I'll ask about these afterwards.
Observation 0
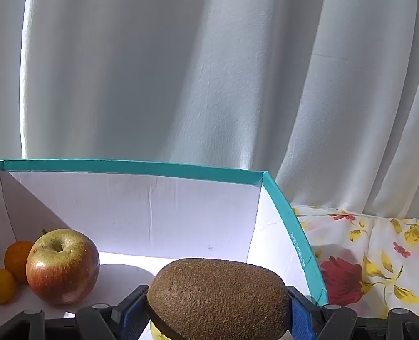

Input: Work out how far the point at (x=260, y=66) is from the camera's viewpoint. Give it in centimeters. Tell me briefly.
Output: Somewhere near 33.8 cm.
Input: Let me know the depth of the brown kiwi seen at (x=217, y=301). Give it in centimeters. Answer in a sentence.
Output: The camera is 10.7 cm from the brown kiwi seen at (x=217, y=301).
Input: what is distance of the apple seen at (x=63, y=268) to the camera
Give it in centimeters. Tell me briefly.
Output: Estimated at 21.6 cm.
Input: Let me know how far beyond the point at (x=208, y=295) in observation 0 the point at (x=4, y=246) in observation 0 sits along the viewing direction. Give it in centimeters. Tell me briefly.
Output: Around 18.0 cm, I think.
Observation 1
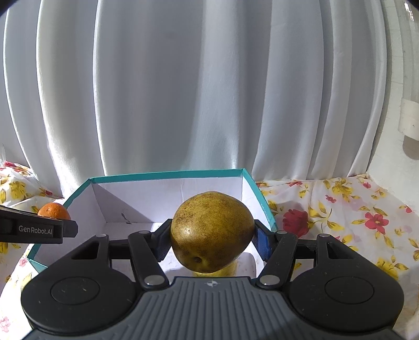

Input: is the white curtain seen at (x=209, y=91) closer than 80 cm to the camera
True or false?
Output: True.
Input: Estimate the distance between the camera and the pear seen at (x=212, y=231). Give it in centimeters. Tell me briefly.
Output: About 10.1 cm from the camera.
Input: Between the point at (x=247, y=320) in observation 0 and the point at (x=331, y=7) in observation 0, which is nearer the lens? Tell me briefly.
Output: The closer one is the point at (x=247, y=320) in observation 0.
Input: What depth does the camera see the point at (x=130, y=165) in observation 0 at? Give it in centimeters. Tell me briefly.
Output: Looks like 27.8 cm.
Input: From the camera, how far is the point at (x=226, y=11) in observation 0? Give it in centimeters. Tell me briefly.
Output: That's 31.8 cm.
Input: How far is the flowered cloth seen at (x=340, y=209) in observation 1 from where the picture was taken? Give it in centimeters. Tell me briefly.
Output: Depth: 35.3 cm.
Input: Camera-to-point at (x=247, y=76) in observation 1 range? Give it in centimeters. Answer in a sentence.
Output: The camera is 33.6 cm from the point at (x=247, y=76) in observation 1.
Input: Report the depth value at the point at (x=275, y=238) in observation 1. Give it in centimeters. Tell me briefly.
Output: The point at (x=275, y=238) in observation 1 sits about 9.4 cm away.
